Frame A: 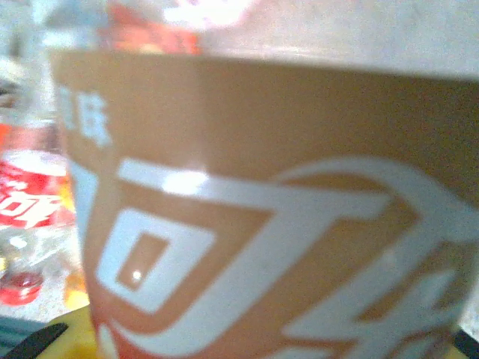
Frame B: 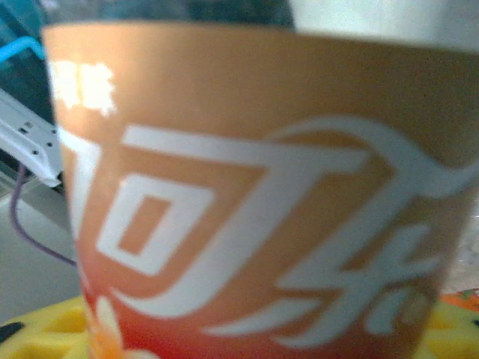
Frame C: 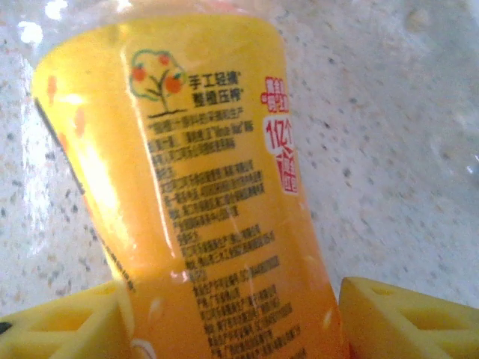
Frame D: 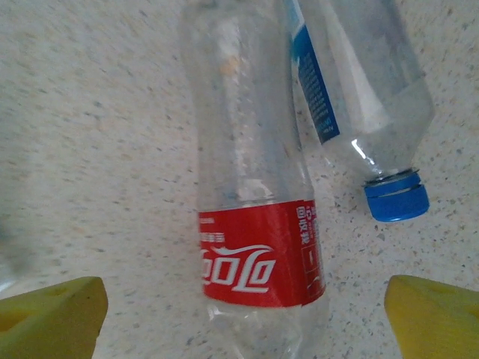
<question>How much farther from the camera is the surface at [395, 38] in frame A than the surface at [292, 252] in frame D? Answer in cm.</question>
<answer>2.2 centimeters</answer>
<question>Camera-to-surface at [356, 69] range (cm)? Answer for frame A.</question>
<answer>16.3 centimeters</answer>
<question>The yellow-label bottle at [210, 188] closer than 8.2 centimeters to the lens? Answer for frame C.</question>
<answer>yes</answer>
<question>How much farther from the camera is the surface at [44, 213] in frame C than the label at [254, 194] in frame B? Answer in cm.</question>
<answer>6.3 centimeters</answer>
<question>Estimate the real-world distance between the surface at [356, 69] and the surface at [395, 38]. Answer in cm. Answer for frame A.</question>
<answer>2.4 centimeters</answer>
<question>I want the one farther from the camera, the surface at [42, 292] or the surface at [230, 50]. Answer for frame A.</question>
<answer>the surface at [42, 292]</answer>
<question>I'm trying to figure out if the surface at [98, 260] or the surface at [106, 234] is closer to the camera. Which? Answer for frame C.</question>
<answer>the surface at [106, 234]</answer>
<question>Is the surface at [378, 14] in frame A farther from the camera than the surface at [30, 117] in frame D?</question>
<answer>no</answer>
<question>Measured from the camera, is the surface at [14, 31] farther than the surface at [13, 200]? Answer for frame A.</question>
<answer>yes</answer>
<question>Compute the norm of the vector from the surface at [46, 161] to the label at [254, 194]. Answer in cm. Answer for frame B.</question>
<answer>38.7 centimeters</answer>
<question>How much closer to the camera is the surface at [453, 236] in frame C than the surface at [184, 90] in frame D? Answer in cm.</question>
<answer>5.2 centimeters</answer>
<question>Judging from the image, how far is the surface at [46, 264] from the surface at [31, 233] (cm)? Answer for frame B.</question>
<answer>9.7 centimeters</answer>
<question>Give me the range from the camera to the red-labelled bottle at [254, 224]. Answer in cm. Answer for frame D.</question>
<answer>13.5 centimeters</answer>
